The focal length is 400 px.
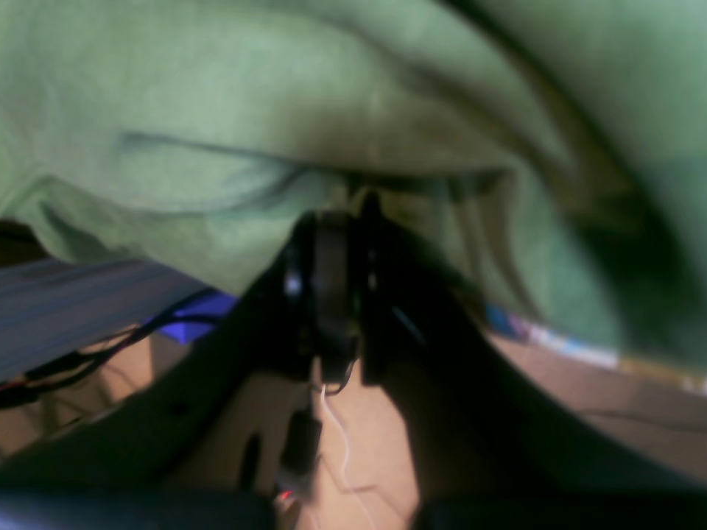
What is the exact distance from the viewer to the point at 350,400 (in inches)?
41.95

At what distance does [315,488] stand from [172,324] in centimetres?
99.2

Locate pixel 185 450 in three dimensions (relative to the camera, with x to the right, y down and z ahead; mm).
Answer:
(-21, 24, 51)

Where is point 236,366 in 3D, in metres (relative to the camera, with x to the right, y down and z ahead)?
(-0.020, 0.017, 0.067)

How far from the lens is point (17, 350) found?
0.273m

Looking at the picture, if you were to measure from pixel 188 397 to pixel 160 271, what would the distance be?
1.165ft

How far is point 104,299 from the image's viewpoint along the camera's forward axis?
1.080 ft

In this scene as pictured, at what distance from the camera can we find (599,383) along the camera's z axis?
30.51 inches

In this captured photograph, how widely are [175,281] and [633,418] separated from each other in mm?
838

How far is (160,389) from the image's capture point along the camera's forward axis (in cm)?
6.2

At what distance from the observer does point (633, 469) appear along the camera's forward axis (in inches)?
1.93

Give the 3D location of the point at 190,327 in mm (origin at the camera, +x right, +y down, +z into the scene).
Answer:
(-172, 66, 420)

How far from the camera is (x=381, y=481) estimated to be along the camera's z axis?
1.088 meters

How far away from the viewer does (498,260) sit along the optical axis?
0.104 meters

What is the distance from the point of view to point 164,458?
4.9cm

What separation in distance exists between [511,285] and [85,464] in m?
0.094
